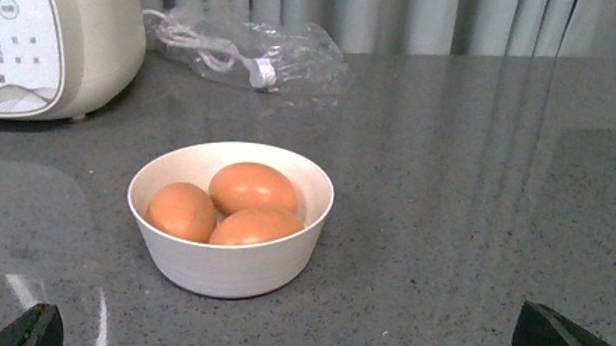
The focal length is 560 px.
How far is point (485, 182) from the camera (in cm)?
42.2
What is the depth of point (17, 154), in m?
0.47
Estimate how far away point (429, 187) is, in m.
0.42
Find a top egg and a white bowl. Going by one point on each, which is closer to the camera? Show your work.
Top egg: pixel (241, 187), depth ≈ 34.4 cm
White bowl: pixel (210, 271), depth ≈ 28.8 cm
Comparison: 28.8 < 34.4
Answer: white bowl
